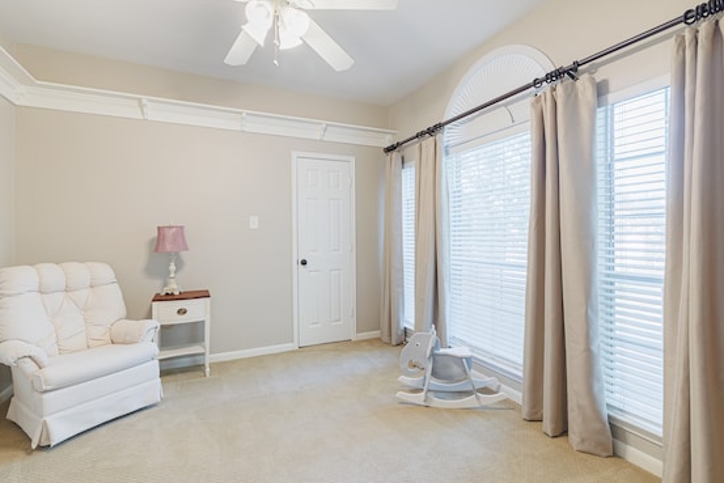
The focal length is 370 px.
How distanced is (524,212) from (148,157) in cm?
317

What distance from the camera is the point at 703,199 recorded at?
1.49 m

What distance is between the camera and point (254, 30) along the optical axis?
6.49ft

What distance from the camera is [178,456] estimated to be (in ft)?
6.72

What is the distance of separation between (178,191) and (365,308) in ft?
7.53

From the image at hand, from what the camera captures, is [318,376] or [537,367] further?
[318,376]

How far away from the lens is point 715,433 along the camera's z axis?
57.0 inches

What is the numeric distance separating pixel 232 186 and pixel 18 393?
2.14m

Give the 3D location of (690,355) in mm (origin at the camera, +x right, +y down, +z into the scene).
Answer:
(1345, 466, 1489)

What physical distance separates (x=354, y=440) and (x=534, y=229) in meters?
1.68

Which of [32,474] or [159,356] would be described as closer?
[32,474]

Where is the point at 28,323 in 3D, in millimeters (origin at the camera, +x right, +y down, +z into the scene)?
(-2125, 525, 2390)

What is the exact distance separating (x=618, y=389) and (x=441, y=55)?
2.73 metres

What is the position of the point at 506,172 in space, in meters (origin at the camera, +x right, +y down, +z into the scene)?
(1.07, -0.51, 2.71)

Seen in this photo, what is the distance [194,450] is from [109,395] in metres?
0.74

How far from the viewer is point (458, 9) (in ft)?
8.07

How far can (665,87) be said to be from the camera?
1.77 meters

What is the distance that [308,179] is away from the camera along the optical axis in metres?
3.96

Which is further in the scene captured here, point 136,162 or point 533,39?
point 136,162

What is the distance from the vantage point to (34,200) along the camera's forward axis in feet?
9.74

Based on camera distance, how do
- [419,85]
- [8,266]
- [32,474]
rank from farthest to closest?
1. [419,85]
2. [8,266]
3. [32,474]

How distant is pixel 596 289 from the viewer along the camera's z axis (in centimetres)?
199

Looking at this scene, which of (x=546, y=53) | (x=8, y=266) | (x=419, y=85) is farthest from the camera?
(x=419, y=85)
